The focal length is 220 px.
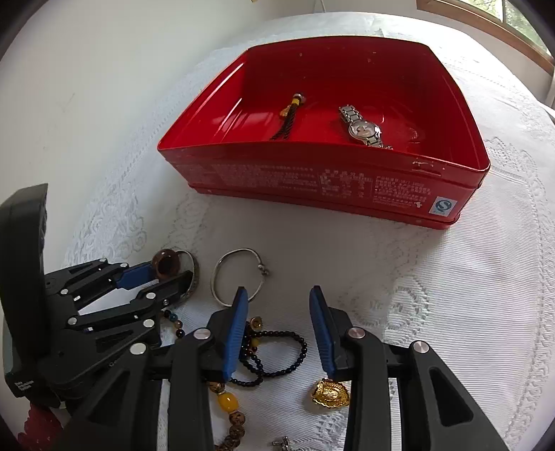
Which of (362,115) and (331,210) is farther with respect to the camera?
(362,115)

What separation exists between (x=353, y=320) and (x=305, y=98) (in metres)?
0.24

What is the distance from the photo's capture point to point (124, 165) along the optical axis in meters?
0.34

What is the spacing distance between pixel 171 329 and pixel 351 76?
0.36 meters

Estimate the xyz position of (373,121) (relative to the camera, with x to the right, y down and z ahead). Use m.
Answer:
(0.099, -0.109, 0.195)

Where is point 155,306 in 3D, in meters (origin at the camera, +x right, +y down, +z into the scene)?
(-0.079, 0.051, 0.119)

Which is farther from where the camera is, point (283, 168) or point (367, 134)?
point (367, 134)

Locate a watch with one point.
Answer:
(364, 130)

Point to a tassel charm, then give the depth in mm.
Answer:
(288, 117), 218 mm

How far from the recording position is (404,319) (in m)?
0.11

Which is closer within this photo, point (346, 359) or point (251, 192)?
point (346, 359)

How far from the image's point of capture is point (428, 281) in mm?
117

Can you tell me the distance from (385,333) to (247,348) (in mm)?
90

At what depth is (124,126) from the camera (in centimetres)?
43.3

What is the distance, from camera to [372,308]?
0.402 feet

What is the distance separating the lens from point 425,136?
0.17 metres

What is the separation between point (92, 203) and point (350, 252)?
470 millimetres

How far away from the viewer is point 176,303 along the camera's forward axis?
0.17m

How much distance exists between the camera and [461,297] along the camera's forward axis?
0.10 metres
